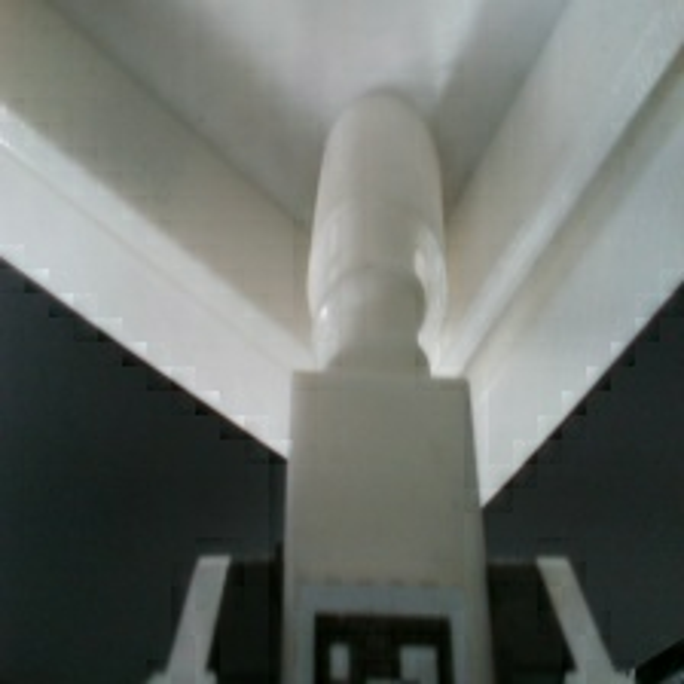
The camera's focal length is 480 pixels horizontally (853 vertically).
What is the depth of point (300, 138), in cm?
12.5
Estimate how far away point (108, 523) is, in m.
0.219
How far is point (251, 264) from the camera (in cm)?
12.3
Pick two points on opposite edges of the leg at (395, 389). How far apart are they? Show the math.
Physical span: about 2.6 cm
Opposite edges: (294, 389), (465, 389)
Span in pixels = 465 - 294 = 171 px
